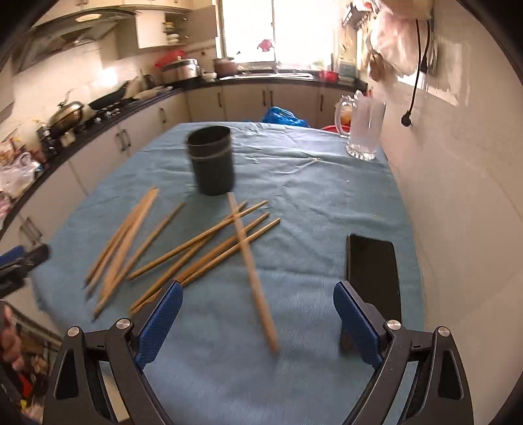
(1) When adding a border on one side to centre the black phone, which side is left without a border, right or left?
Solution: left
(2) To reach the black phone from the image centre, should the gripper move towards or away from the image's left edge?
Solution: away from
